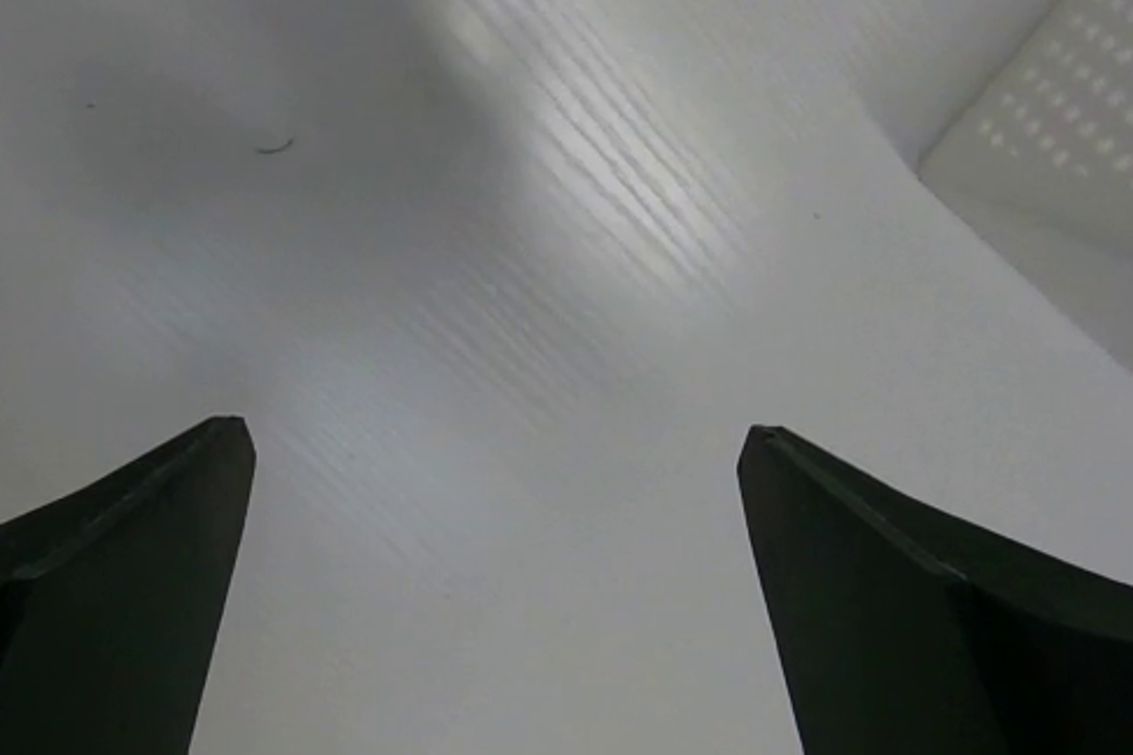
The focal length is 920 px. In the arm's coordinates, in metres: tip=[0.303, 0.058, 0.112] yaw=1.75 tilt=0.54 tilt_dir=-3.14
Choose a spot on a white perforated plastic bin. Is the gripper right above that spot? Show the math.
White perforated plastic bin: pixel (1106, 103)
Going straight down, the gripper lands at: (445, 257)
Offset right in the image ≈ 0.162 m
Offset up in the image ≈ 0.047 m
Image right, in the arm's axes = (cos(yaw), sin(yaw)) = (cos(1.75), sin(1.75)) = (-0.178, 0.984)
Image up, in the arm's axes = (-sin(yaw), cos(yaw)) = (-0.984, -0.178)
Move = offset right * image right + offset up * image up = 0.162 * (-0.178, 0.984) + 0.047 * (-0.984, -0.178) = (-0.075, 0.151) m
New position = tip + move = (0.303, 0.058) + (-0.075, 0.151) = (0.228, 0.209) m
Distance to move = sqrt((-0.075)^2 + 0.151^2) = 0.169 m
Lined up (within 0.02 m)? 0.169 >= 0.02, so no
